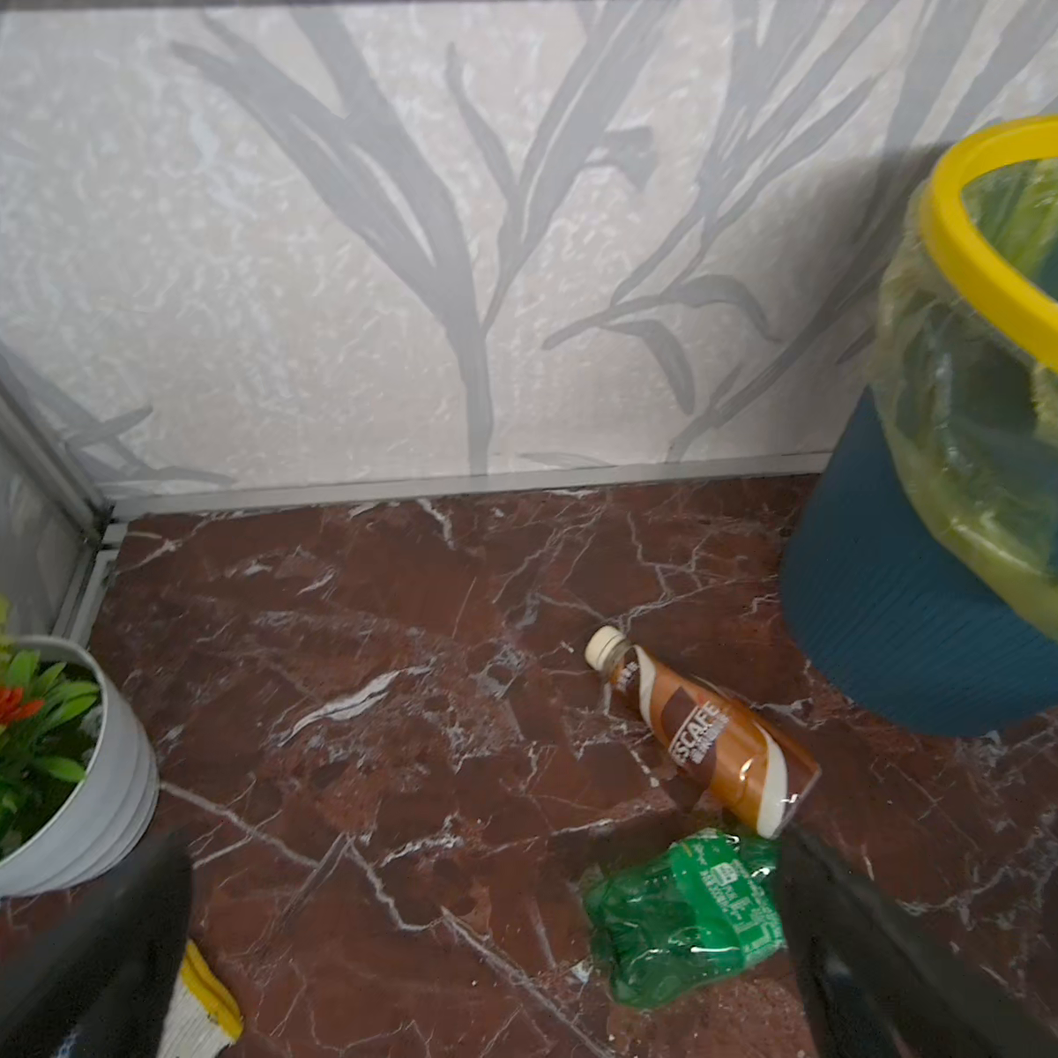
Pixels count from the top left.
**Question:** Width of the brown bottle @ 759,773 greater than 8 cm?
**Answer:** no

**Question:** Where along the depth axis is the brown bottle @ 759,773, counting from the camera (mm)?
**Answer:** About 369 mm.

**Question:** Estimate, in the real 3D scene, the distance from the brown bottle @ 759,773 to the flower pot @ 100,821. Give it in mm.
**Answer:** roughly 392 mm

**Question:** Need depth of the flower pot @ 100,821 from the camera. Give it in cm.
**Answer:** It's roughly 33.9 cm from the lens.

